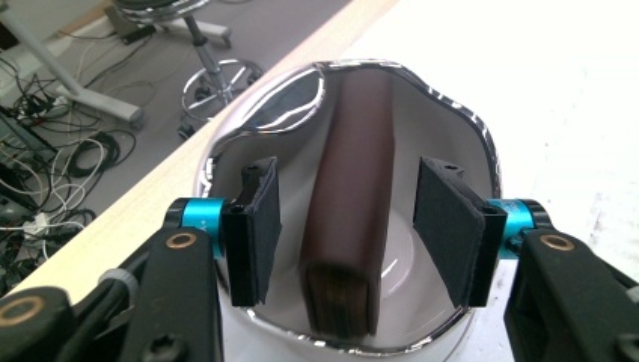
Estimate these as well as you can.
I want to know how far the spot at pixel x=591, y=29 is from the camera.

30.8 centimetres.

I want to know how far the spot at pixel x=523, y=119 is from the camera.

25.7 centimetres.

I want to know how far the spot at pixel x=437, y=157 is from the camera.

16.8 centimetres.

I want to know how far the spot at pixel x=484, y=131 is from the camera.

14.3 centimetres.

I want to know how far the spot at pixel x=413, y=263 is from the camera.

19.6 centimetres.

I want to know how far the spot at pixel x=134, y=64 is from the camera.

161.8 centimetres.

